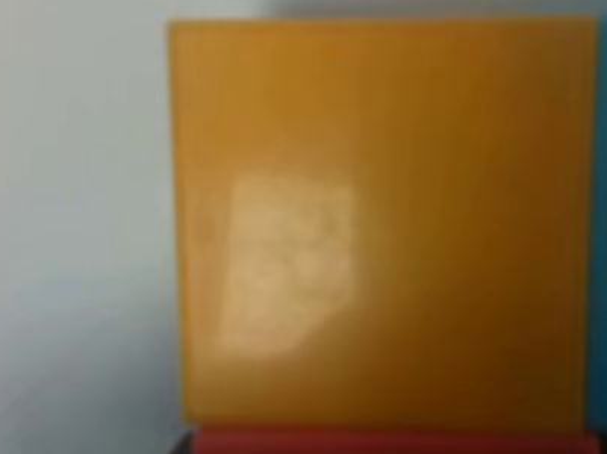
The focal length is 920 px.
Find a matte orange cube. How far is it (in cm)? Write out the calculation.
Pixel: (383, 176)
Opposite edges: (179, 224), (588, 224)
Apparent span = 588 - 179 = 409 px
Real span ≈ 4.6 cm
Depth = focal length × real span / apparent span = 920 × 4.6 / 409 = 10.3 cm
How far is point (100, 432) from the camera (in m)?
0.15
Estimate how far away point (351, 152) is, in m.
0.10
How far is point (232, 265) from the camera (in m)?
0.11
